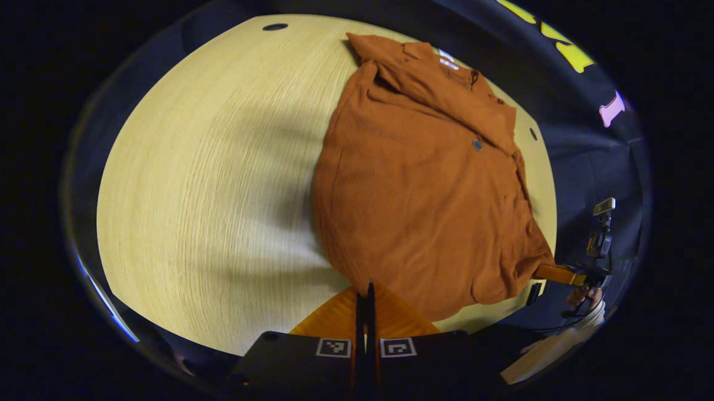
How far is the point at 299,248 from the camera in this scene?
186 millimetres

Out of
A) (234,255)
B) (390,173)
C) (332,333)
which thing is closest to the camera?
(332,333)

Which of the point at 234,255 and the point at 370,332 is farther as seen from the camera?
the point at 234,255

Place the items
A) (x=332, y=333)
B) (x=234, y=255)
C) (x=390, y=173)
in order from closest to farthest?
(x=332, y=333) → (x=234, y=255) → (x=390, y=173)

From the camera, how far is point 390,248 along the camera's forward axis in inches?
7.81

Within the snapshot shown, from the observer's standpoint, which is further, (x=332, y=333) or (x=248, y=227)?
(x=248, y=227)

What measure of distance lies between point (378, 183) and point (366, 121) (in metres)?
0.084

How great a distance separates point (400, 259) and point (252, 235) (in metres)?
0.158

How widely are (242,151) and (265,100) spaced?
0.080 m

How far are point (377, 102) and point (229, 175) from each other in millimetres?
200

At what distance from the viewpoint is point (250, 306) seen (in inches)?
6.38

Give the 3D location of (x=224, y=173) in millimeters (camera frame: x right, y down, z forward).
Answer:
(-141, -33, 173)

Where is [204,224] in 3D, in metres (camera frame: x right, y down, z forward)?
(-0.162, 0.027, 0.161)

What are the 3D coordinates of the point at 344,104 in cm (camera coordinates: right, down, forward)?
(-1.6, -13.2, 21.1)

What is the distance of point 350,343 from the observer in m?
0.067

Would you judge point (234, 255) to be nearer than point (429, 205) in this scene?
Yes

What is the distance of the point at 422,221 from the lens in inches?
8.48

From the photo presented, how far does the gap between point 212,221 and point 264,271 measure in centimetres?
8.2

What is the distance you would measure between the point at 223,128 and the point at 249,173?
79 millimetres

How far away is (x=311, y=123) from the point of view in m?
0.204

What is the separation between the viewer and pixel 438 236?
0.219 meters

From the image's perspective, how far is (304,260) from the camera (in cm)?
18.5

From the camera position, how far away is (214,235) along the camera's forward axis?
16.3 centimetres
